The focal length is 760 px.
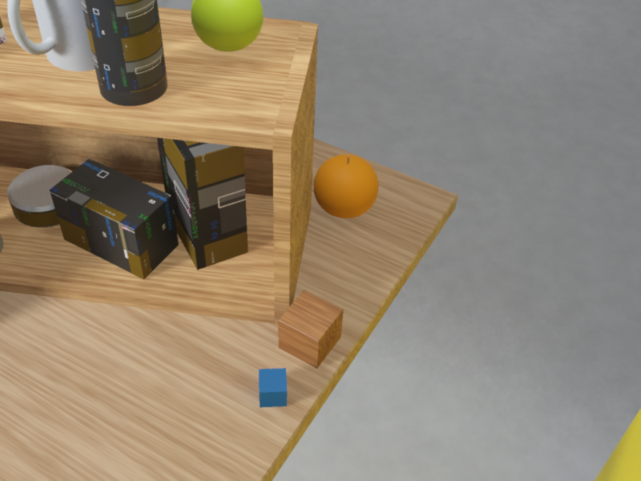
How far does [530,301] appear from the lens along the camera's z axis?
2.048 meters

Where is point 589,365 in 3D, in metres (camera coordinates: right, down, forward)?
(0.678, 0.314, 1.908)

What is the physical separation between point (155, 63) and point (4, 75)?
15.6cm

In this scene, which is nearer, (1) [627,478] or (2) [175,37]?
(2) [175,37]

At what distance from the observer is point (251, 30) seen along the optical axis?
0.725 metres

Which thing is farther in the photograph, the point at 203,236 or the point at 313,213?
the point at 313,213

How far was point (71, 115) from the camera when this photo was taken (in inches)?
26.61

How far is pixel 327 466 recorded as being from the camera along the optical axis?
1.689 meters

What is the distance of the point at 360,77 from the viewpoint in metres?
2.757

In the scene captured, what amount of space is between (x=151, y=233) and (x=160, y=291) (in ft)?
0.223

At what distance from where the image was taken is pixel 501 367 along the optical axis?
1.893m

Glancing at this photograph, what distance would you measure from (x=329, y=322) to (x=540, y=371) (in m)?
1.240

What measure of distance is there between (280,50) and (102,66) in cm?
18.4

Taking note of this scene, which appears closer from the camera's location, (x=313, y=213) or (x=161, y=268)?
(x=161, y=268)

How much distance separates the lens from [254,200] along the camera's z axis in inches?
38.36

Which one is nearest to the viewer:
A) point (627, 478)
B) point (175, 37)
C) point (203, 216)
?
point (175, 37)

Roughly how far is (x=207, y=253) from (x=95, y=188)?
14.6 cm

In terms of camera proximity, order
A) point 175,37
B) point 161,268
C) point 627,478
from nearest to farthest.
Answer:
point 175,37
point 161,268
point 627,478

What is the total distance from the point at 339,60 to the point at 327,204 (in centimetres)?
198.8

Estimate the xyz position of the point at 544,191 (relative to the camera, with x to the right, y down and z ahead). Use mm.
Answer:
(699, -154, 2361)

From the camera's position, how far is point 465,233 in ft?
7.275

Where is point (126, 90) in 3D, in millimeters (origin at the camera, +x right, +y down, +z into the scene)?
(-172, -134, 673)

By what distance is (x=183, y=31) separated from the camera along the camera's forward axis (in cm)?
77.7
